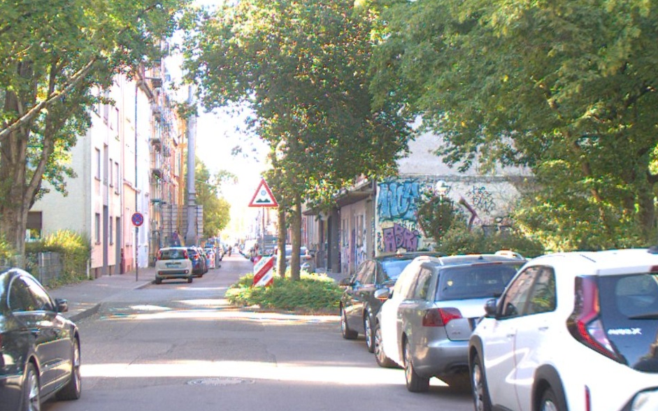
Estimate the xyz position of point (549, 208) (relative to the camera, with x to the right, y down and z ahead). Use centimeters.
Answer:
(482, 7, 2509)

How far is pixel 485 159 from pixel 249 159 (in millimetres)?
10247

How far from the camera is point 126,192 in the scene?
61712 millimetres

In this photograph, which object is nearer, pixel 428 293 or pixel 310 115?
pixel 428 293

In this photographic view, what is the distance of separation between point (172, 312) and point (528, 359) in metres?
19.5

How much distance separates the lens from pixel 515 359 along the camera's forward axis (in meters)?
8.82

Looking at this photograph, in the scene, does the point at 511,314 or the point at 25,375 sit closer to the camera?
the point at 25,375

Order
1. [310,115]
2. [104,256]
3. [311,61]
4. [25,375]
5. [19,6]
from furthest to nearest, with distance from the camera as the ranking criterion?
1. [104,256]
2. [310,115]
3. [311,61]
4. [19,6]
5. [25,375]

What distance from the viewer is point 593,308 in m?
7.49

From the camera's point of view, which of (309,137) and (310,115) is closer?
(309,137)

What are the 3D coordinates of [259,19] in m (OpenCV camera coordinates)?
(-1.75, -4.46, 28.60)

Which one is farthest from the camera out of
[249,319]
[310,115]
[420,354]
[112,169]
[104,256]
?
[112,169]

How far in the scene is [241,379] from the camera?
13.0 m

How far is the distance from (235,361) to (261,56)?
1884cm

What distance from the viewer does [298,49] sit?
2805cm

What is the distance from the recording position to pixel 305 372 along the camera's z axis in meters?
14.2

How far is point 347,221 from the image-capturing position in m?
59.3

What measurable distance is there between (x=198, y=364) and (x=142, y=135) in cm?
6060

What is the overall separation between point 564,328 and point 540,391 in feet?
2.05

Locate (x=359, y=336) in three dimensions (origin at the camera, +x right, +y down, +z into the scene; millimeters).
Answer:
(526, 2234, 20146)

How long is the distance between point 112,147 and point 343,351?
40.9 metres

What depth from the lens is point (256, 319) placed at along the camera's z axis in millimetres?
24384

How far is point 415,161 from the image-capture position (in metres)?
47.1
